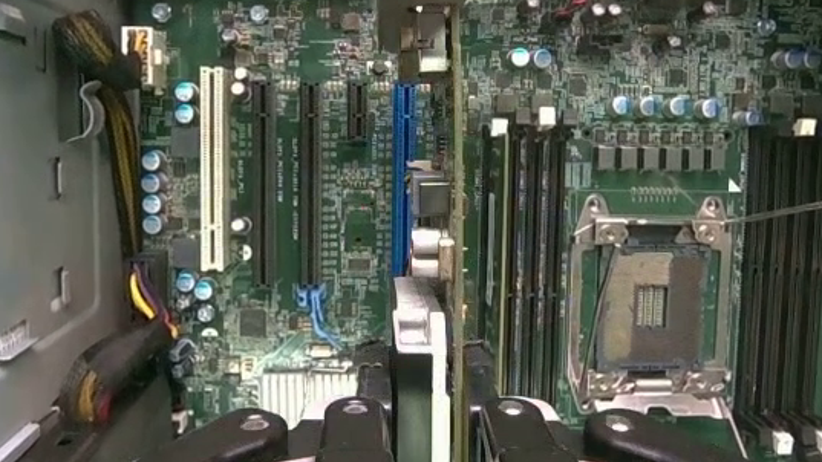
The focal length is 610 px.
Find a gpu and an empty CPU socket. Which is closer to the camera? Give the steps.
Gpu: pixel (424, 328), depth ≈ 13.5 cm
Empty CPU socket: pixel (654, 296), depth ≈ 27.9 cm
Comparison: 13.5 < 27.9
Answer: gpu
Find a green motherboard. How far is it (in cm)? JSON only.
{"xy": [296, 190], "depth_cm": 26.8}
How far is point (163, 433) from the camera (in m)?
0.247
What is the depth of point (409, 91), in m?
0.262
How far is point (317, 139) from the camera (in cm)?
26.4
